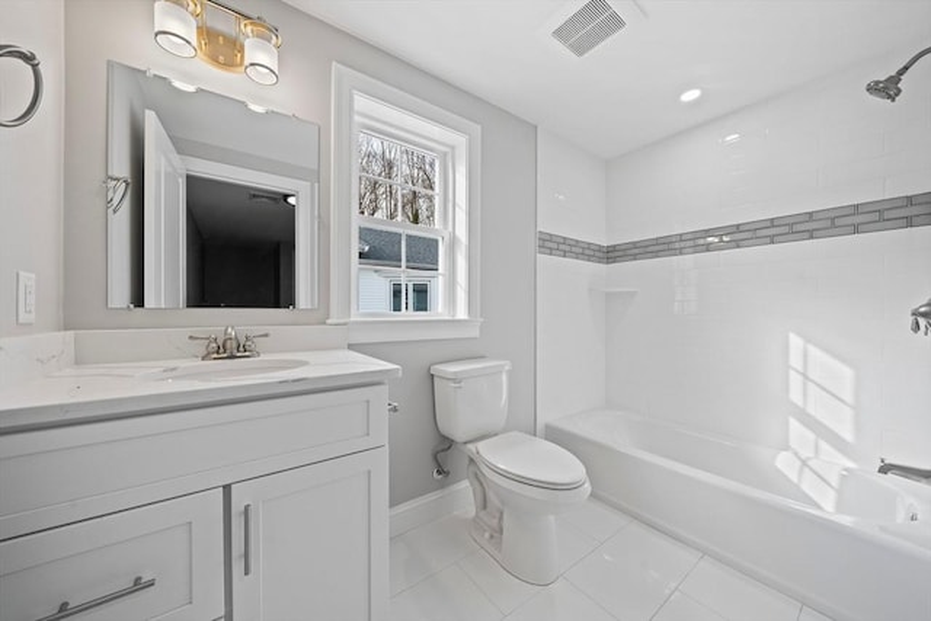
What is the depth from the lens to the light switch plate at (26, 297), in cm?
85.9
